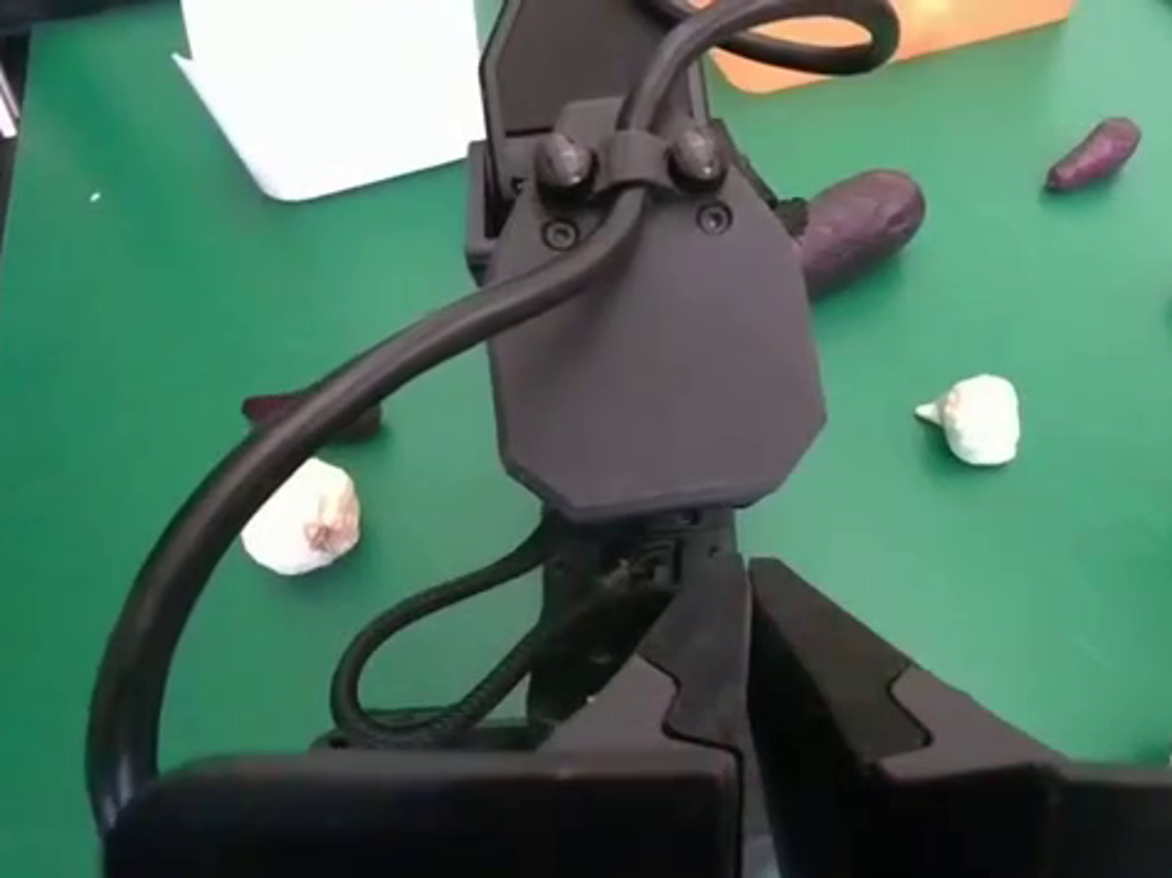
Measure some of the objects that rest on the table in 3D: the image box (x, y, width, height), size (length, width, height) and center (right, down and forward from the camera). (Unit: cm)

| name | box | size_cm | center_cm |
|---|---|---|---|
| white garlic bulb | [915, 375, 106, 91] | [3.9, 2.6, 2.8] | [15.4, -0.6, 30.6] |

